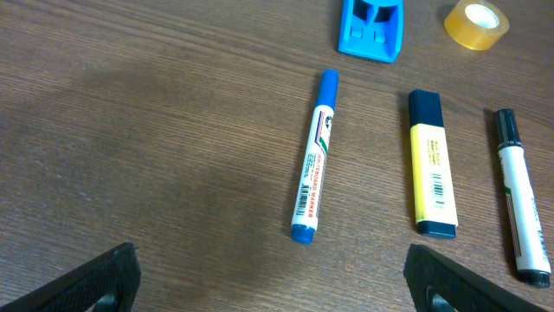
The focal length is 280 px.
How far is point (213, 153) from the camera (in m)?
0.200
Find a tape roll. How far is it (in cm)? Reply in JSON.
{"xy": [476, 24], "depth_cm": 27.1}
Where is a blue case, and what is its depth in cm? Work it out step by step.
Location: (372, 25)
Edge pixels: (340, 28), (402, 32)
Size in the image = sqrt((402 - 340)**2 + (32 - 28)**2) = 62 px
Real size ~ 5.5 cm
Distance from the camera = focal length * real size / size in the image = 280 * 5.5 / 62 = 24.8 cm
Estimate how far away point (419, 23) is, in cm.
29.5
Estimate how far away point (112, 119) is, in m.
0.202
